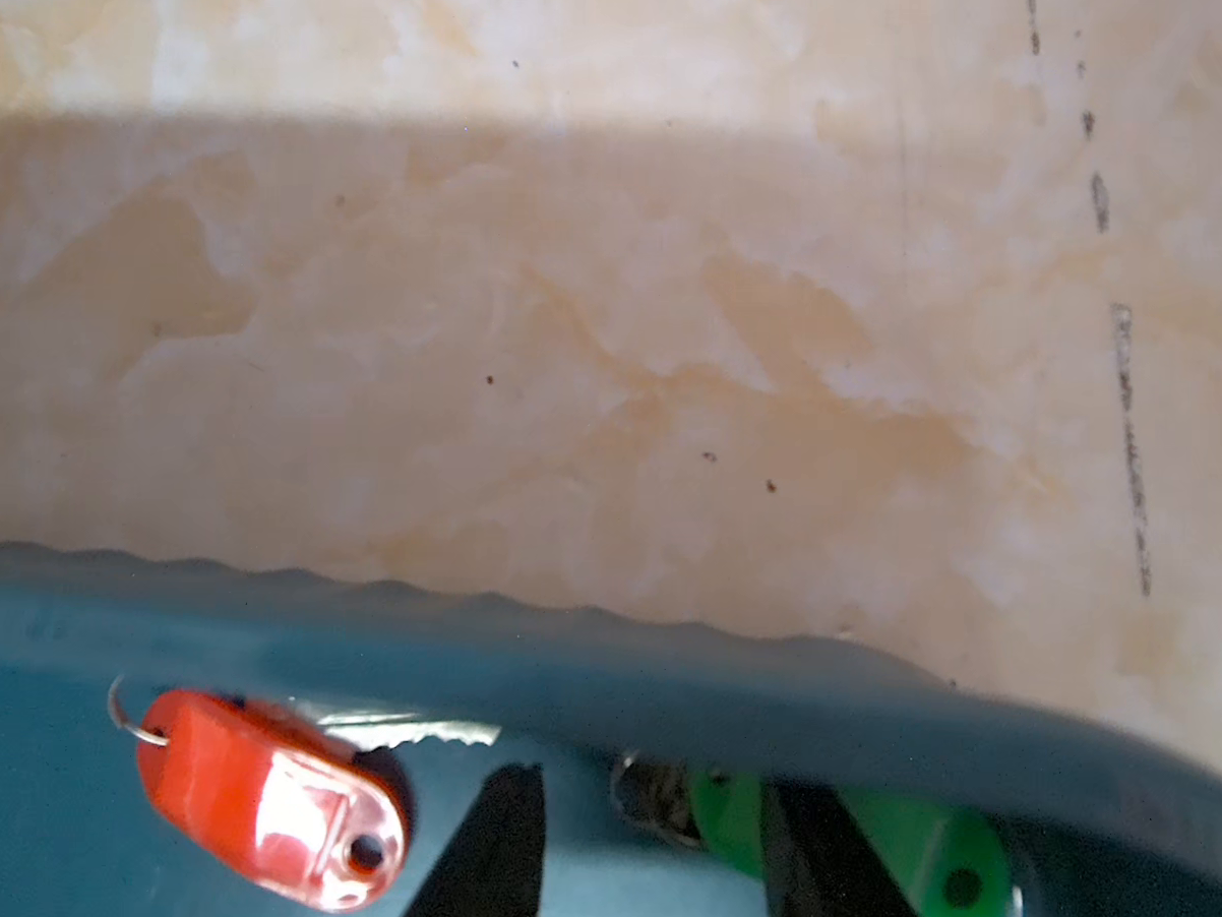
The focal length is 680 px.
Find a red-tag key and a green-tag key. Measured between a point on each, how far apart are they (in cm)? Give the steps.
Red-tag key: at (269, 806), depth ≈ 10.9 cm
Green-tag key: at (948, 869), depth ≈ 10.3 cm
Gap across the image ≈ 10.6 cm
Depth gap = 10.9 - 10.3 = 0.6 cm
Distance = sqrt(gap across the image^2 + depth gap^2) = sqrt(10.6^2 + 0.6^2) = 10.6 cm
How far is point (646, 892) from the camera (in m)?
0.109
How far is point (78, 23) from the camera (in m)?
0.126
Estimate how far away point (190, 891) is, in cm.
11.5
